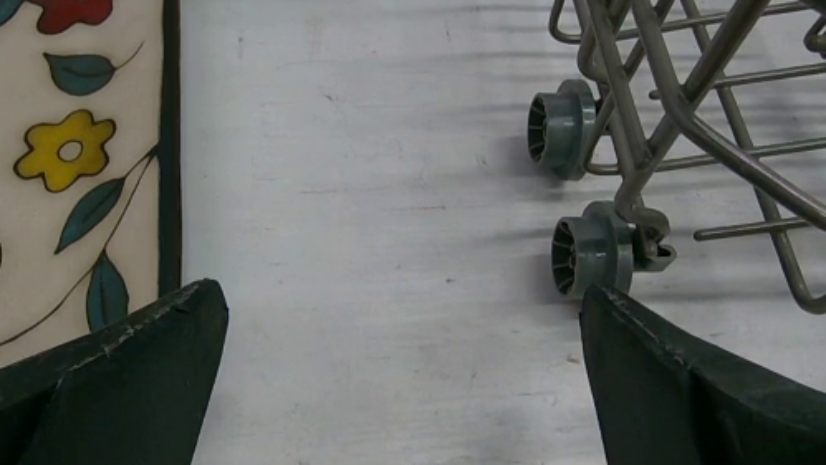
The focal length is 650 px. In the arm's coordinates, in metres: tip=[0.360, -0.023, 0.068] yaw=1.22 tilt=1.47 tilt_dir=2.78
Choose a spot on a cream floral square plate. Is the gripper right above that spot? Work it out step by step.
Cream floral square plate: pixel (43, 225)
Spot straight below the gripper: (387, 387)
Offset right in the picture ≈ -0.113 m
Offset up in the picture ≈ 0.045 m
Picture right, in the arm's axes = (cos(yaw), sin(yaw)) = (cos(1.22), sin(1.22)) = (0.344, 0.939)
Picture up, in the arm's axes = (-sin(yaw), cos(yaw)) = (-0.939, 0.344)
Move = offset right × picture right + offset up × picture up = -0.113 × (0.344, 0.939) + 0.045 × (-0.939, 0.344) = (-0.081, -0.091) m
New position = tip + move = (0.360, -0.023) + (-0.081, -0.091) = (0.279, -0.114) m
Length of the move = √((-0.081)² + (-0.091)²) = 0.122 m
Lined up (within 0.02 m)? 0.122 ≥ 0.02, so no
